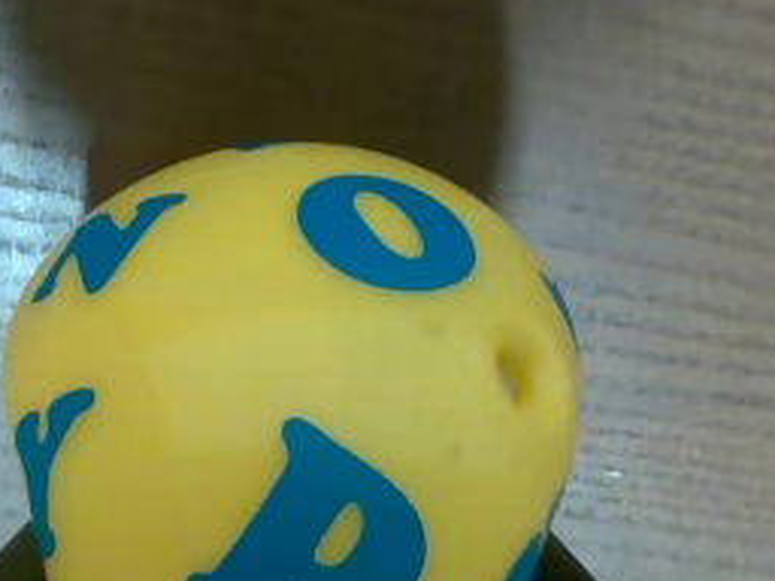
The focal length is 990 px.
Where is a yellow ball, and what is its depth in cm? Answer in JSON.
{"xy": [298, 373], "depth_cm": 6.9}
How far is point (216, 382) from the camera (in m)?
0.069
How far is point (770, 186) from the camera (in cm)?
12.5
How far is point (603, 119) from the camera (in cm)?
12.0
